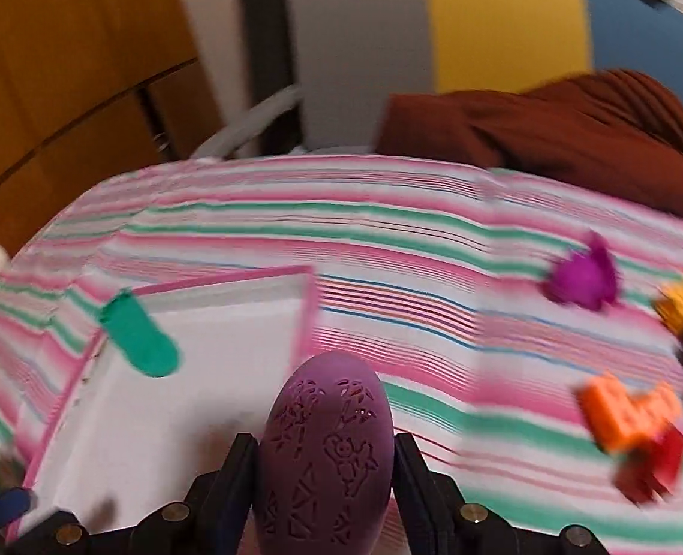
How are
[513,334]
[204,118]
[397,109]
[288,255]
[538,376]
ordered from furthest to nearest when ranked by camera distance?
[204,118], [397,109], [288,255], [513,334], [538,376]

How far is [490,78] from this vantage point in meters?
0.737

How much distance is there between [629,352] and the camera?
0.192 m

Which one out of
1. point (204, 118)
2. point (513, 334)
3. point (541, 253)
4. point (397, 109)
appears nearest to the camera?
point (513, 334)

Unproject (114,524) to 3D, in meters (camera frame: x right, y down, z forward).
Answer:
(-0.140, 0.145, 0.156)

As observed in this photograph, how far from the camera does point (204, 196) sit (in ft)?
1.512

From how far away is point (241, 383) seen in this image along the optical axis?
0.738 feet

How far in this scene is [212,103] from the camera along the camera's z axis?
1305 mm

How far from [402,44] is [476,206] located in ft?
2.219

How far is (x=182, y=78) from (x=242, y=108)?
0.289 m

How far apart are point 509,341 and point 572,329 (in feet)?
0.164

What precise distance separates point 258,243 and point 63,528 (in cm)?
30.8

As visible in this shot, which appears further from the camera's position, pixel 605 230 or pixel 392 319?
pixel 605 230

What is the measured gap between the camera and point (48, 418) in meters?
0.233

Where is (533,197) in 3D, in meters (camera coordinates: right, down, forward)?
(0.195, -0.089, 0.335)

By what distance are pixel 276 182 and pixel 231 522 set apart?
411 mm

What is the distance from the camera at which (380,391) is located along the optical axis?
105 millimetres

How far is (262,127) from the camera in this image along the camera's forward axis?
0.818 metres

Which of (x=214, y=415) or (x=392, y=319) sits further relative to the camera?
(x=392, y=319)

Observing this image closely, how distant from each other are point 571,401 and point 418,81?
2.791 ft

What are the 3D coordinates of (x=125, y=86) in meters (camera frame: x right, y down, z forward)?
(-0.649, -0.637, 0.902)

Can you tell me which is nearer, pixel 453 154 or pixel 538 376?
pixel 538 376

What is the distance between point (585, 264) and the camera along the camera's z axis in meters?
0.213
